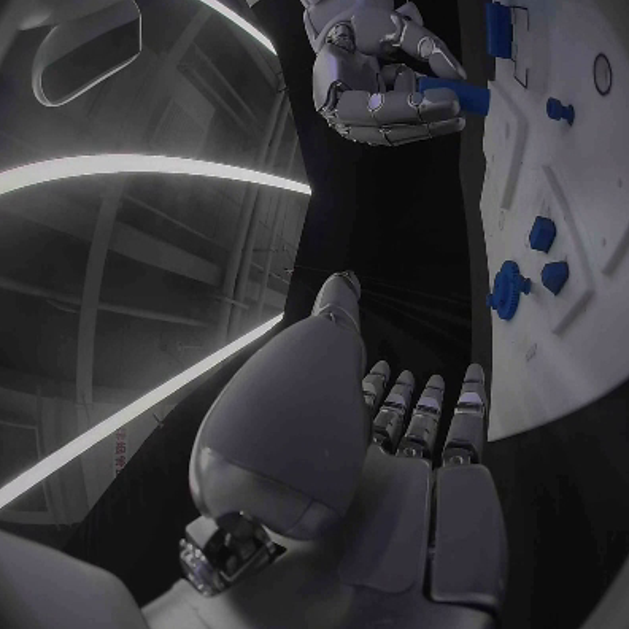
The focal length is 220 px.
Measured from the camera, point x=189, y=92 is 1.82 metres away.
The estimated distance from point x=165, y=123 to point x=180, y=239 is 1.14 metres.
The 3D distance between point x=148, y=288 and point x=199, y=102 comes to 1.91 metres.
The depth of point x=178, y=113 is 1.82 metres.
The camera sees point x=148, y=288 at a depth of 1.90 metres.
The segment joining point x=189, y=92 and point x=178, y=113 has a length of 0.27 metres.
